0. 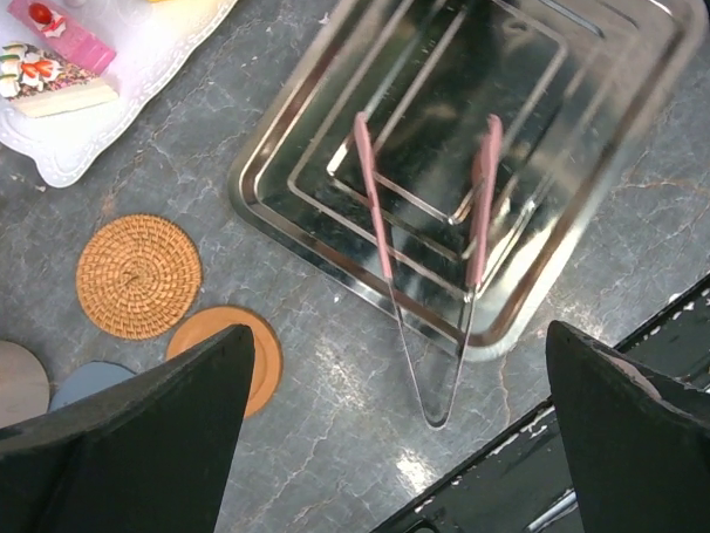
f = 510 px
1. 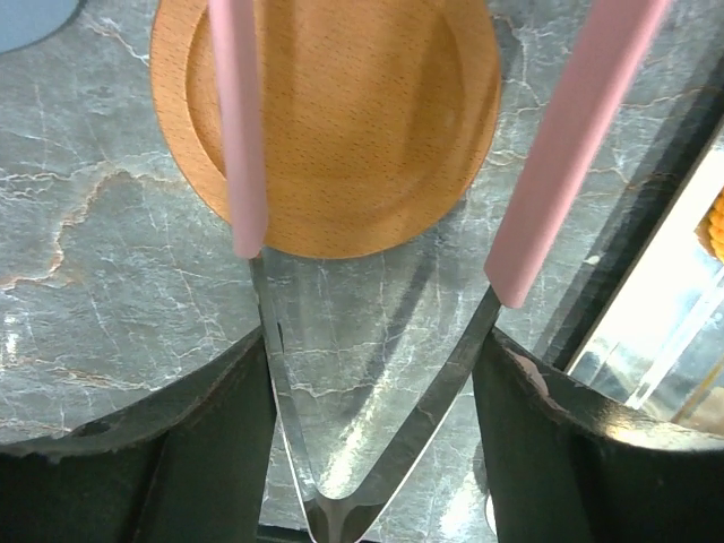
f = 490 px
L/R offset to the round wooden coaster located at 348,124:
left 0.007 m
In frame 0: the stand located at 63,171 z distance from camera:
0.386 m
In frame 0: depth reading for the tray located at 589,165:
0.403 m
